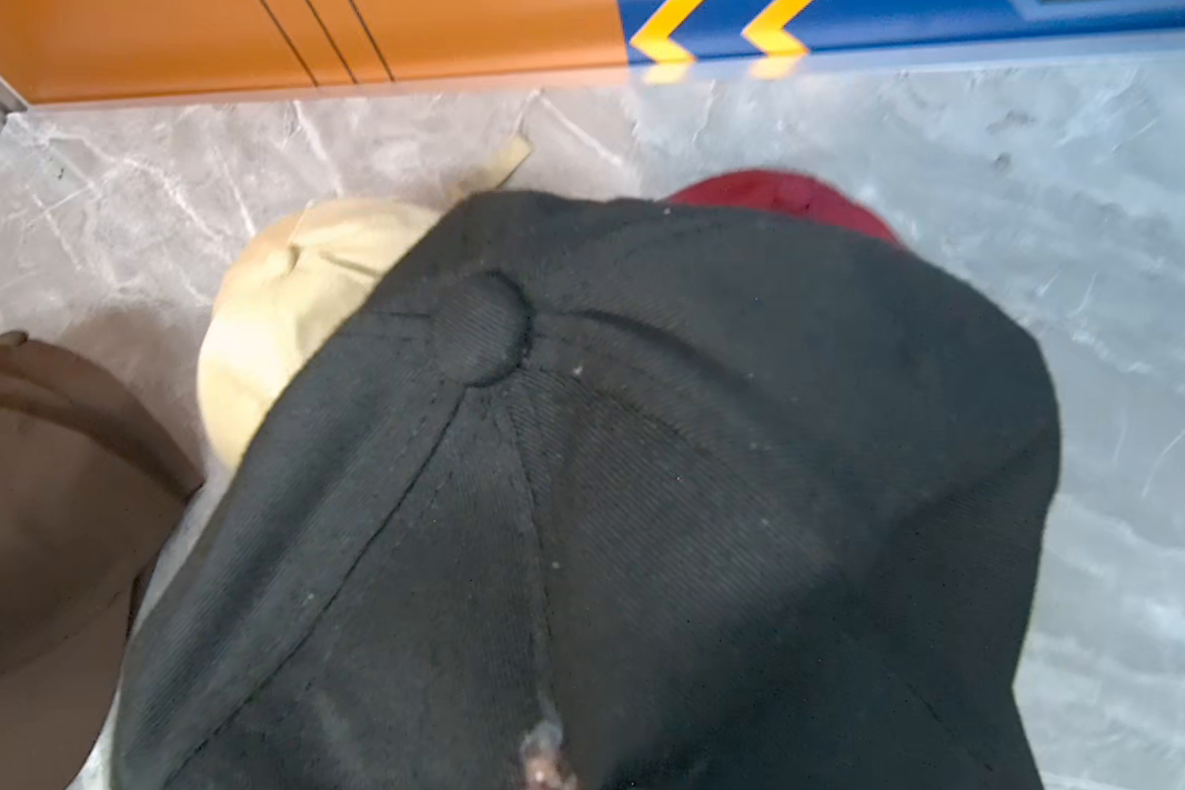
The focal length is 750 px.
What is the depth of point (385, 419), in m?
0.12
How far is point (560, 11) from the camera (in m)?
0.56
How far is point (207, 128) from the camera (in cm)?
63.1
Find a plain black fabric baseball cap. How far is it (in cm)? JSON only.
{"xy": [574, 766], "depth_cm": 9.0}
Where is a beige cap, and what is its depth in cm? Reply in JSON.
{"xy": [308, 270], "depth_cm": 35.4}
